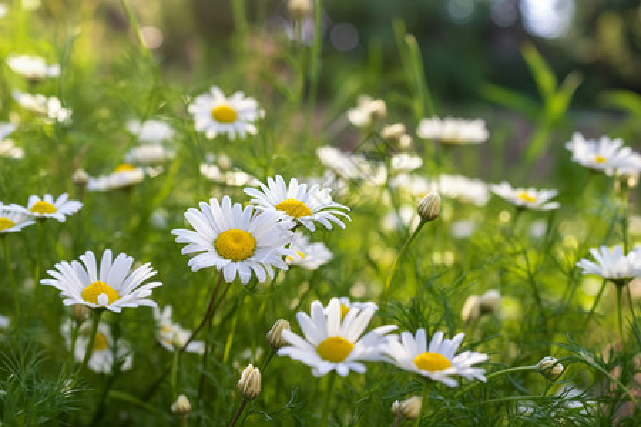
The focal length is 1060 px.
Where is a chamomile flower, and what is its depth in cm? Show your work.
Position in the image: (235, 239)
Edge pixels: (174, 229), (292, 251)
Apparent size = sqrt((292 - 174)^2 + (251 - 229)^2) = 120 px
Actual size: about 4.0 cm
Distance from the camera = focal length * actual size / apparent size = 1060 * 4.0 / 120 = 35.3 cm
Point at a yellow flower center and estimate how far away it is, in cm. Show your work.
Position in the image: (235, 245)
Edge pixels: (214, 244), (255, 245)
Apparent size = sqrt((255 - 214)^2 + (245 - 244)^2) = 41 px
Actual size: about 1.4 cm
Distance from the camera = focal length * actual size / apparent size = 1060 * 1.4 / 41 = 36.2 cm
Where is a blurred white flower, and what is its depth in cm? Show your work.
Position in the image: (453, 130)
Edge pixels: (418, 128), (489, 133)
Apparent size = sqrt((489 - 418)^2 + (133 - 128)^2) = 71 px
Actual size: about 4.1 cm
Distance from the camera = focal length * actual size / apparent size = 1060 * 4.1 / 71 = 61.2 cm
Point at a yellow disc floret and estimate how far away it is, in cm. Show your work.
Position in the image: (98, 291)
Edge pixels: (80, 293), (117, 292)
Apparent size = sqrt((117 - 80)^2 + (293 - 292)^2) = 37 px
Actual size: about 1.2 cm
Distance from the camera = focal length * actual size / apparent size = 1060 * 1.2 / 37 = 34.4 cm
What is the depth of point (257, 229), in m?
0.354
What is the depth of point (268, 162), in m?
0.473
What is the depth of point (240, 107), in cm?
50.9
